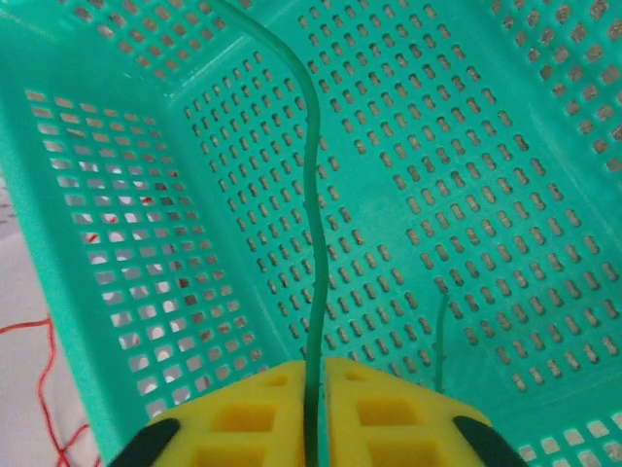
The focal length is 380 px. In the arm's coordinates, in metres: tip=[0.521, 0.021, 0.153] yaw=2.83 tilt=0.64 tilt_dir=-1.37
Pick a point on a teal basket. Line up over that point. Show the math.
Teal basket: pixel (154, 126)
Going straight down, the gripper lands at: (393, 317)
Error right in the picture ≈ -0.149 m
Error up in the picture ≈ 0.123 m
Picture right, in the arm's axes = (cos(yaw), sin(yaw)) = (cos(2.83), sin(2.83)) = (-0.952, 0.307)
Picture up, in the arm's axes = (-sin(yaw), cos(yaw)) = (-0.307, -0.952)
Move = error right × picture right + error up × picture up = -0.149 × (-0.952, 0.307) + 0.123 × (-0.307, -0.952) = (0.104, -0.163) m
Goal = tip + move = (0.521, 0.021) + (0.104, -0.163) = (0.625, -0.142) m
Length of the move = √(0.104² + (-0.163)²) = 0.193 m
Lined up already (within 0.02 m)? 0.193 ≥ 0.02, so no
